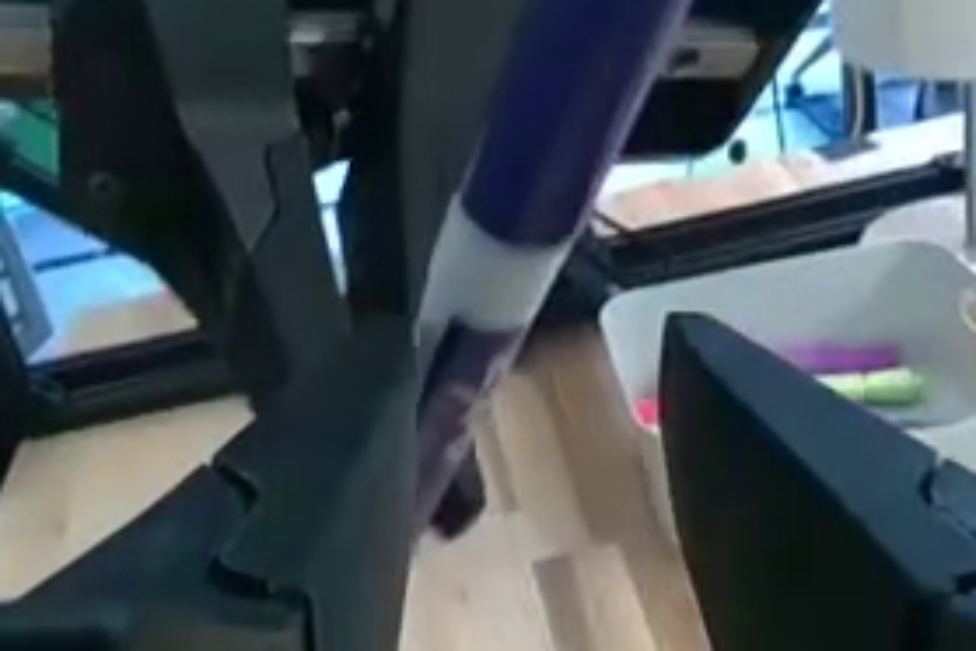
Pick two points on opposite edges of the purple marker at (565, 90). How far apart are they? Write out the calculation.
Actual span ~ 1.1 cm
Endpoints: (504, 65), (630, 118)
Span in pixels = sqrt((630 - 504)**2 + (118 - 65)**2) = 137 px
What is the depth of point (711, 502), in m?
0.089
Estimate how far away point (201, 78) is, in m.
0.152
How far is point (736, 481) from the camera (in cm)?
8.3
